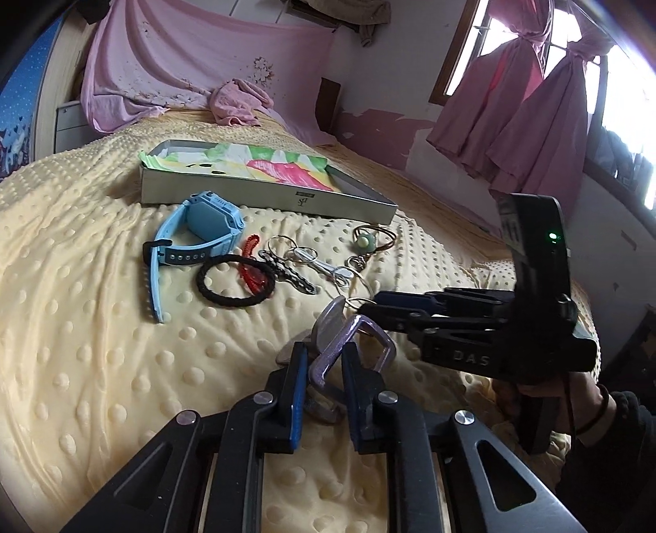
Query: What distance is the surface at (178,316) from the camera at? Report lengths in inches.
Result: 5.3 inches
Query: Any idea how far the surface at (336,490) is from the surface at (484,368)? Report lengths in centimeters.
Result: 9.6 centimeters
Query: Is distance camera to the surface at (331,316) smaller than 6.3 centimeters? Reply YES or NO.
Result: NO
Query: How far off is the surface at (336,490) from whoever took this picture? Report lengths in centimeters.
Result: 9.0 centimeters
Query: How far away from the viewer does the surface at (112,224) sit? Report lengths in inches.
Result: 6.0 inches
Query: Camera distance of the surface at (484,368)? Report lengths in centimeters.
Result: 10.8 centimeters
